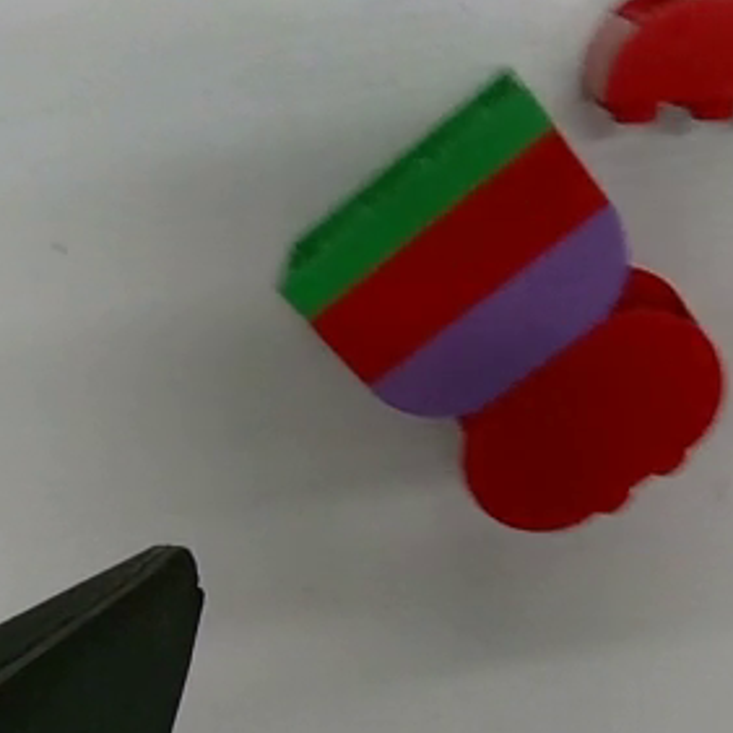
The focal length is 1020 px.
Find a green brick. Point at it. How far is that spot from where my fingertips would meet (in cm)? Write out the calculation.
Where the fingertips would meet: pixel (468, 574), depth ≈ 14.9 cm
Green brick: pixel (500, 123), depth ≈ 19.6 cm
Forward = object depth - fingertip depth = 19.6 - 14.9 = 4.7 cm
Right of the fingertips ≈ 0.4 cm
Down from the fingertips ≈ -8.1 cm
Total distance = √(forward² + right² + down²) = √(4.7² + 0.4² + (-8.1)²) = 9.4 cm
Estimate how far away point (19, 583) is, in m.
0.27
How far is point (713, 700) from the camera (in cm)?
30.9
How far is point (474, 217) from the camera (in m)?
0.20
